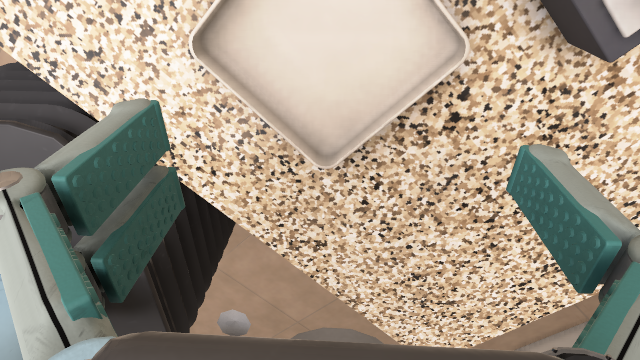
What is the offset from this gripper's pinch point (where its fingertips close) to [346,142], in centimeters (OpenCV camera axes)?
(1.6, -2.6, 19.0)

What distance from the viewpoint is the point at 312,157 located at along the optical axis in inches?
12.43

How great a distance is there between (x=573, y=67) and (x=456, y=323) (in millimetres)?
314

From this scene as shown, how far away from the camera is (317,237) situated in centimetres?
39.4

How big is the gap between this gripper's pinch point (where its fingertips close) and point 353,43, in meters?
0.18

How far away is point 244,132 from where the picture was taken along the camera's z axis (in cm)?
33.2

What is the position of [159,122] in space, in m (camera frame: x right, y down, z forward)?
(-0.054, -0.019, 0.124)

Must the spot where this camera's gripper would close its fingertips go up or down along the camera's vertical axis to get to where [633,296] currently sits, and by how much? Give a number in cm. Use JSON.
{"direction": "down", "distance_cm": 2.9}

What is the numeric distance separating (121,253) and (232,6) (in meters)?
0.22

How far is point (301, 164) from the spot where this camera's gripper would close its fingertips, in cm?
21.5

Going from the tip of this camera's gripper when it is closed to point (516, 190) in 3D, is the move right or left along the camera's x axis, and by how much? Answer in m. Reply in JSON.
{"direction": "right", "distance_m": 0.059}

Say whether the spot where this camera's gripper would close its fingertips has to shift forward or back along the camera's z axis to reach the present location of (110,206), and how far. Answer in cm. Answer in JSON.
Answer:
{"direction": "back", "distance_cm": 3.2}

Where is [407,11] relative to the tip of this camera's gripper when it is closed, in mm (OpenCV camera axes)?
(56, -115, 134)

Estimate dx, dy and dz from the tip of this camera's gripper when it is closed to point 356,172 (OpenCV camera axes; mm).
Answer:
(27, 0, 214)

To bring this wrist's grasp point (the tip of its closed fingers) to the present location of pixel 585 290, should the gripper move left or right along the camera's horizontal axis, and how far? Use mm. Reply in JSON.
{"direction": "right", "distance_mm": 60}

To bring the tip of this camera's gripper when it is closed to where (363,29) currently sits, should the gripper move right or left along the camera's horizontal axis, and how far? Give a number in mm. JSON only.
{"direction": "right", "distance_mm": 25}

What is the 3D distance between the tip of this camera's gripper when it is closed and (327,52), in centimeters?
17.9

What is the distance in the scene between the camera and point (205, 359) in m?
0.02

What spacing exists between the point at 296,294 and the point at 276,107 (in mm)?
1631

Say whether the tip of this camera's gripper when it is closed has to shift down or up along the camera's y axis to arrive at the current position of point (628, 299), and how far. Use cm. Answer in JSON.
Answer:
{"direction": "down", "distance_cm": 3.0}
